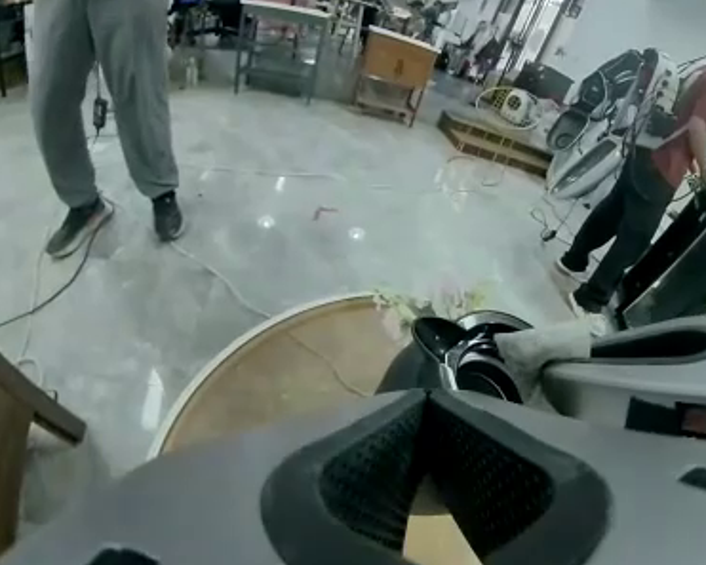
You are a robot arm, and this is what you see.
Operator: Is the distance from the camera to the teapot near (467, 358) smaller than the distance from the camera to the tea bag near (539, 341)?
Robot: nope
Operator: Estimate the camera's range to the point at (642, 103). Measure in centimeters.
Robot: Around 60.9 centimeters.
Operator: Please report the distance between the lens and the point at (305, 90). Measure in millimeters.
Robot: Roughly 2187 millimeters from the viewpoint.
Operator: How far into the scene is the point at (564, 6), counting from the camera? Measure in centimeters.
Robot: Depth: 220.6 centimeters.
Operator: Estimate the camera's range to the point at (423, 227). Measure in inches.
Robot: Roughly 51.1 inches.
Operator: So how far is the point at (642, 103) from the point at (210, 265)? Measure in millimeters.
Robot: About 1667 millimeters apart.
